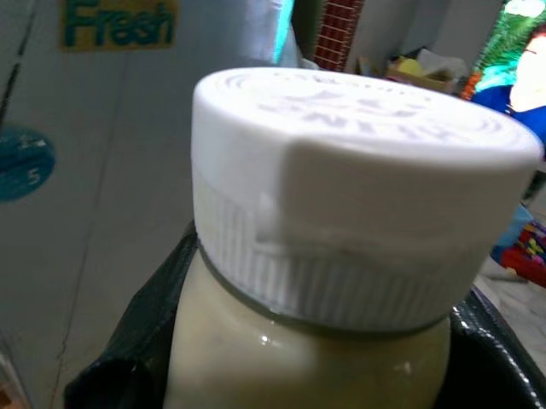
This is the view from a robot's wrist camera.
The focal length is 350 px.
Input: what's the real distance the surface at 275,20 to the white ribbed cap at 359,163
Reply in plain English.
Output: Around 47 centimetres, point to point.
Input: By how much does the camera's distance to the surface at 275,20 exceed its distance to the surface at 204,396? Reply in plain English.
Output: 41 centimetres, approximately.
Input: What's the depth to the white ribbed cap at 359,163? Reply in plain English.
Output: The depth is 6 centimetres.
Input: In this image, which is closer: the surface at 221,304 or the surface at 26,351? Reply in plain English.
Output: The surface at 221,304 is nearer the lens.
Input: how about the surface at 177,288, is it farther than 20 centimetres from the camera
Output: no
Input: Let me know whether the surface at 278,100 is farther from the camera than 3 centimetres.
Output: yes
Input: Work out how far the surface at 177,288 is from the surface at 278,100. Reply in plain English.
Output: Approximately 4 centimetres.
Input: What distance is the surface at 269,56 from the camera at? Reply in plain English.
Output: Depth: 49 centimetres.
